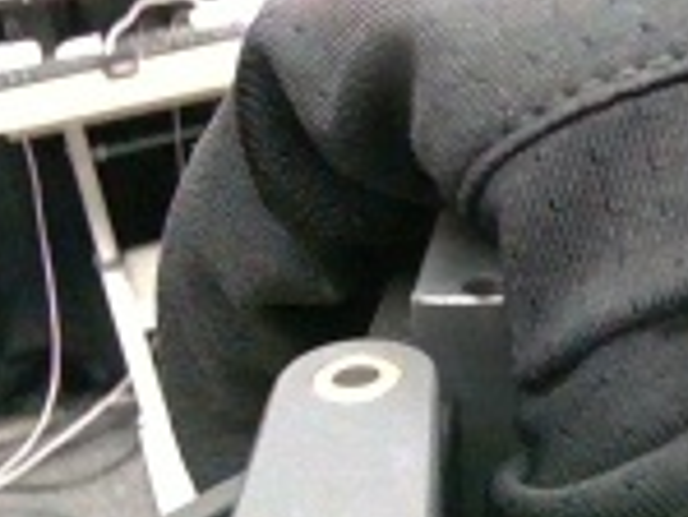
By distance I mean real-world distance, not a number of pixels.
1. Straight-line distance, the spot at (380,500) to the spot at (616,256)? A rough figure will do. Write numbers in words.
one inch
2. Estimate the camera's range to the spot at (551,242). A rough figure will do. Write numbers in words.
three inches
3. Is the spot at (288,459) out past 1.6 inches from the camera? Reply YES or NO.
YES
4. Find the distance between the spot at (556,510) and the camera. A rough figure will do. Write numbers in words.
three inches
5. distance from camera to the spot at (616,256)? A rough figure will do. Write numbers in words.
three inches
6. How far back from the lens is the spot at (616,117)? A rough figure will do. Write numbers in words.
three inches
7. How far off is the spot at (436,316) from whoever took this picture? A rough figure will do. Write numbers in words.
three inches
